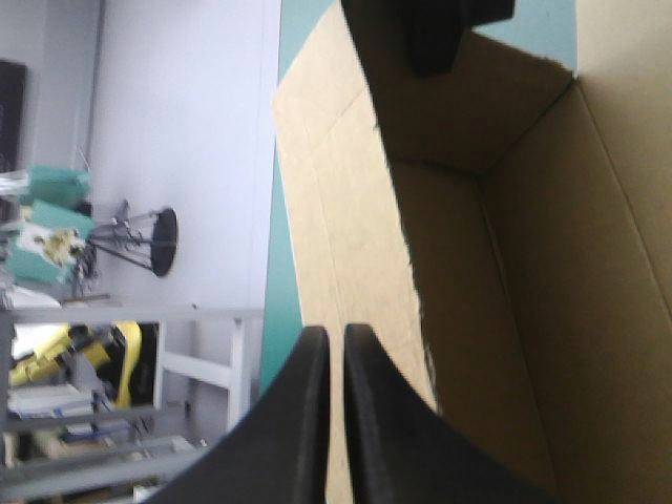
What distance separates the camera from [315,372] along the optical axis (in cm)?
9.3

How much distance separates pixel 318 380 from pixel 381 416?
0.016 m

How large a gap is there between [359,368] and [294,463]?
0.030 meters

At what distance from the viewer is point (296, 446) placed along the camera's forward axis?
0.071 metres

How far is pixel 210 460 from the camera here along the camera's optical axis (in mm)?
68

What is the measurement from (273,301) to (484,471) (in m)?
0.659

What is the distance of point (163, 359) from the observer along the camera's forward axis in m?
3.416

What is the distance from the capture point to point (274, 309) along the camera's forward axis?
707mm

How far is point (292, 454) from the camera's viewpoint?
6.9 cm

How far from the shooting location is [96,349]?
363.5 centimetres

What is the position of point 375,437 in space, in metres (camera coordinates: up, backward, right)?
(-0.030, -0.073, 0.006)

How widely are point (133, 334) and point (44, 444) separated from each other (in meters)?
0.888

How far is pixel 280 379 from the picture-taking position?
91 mm

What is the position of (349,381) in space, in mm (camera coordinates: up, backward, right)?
(-29, -97, 3)

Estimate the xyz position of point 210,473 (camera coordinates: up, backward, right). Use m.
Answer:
(-0.030, -0.064, -0.015)

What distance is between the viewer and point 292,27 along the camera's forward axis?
0.744m
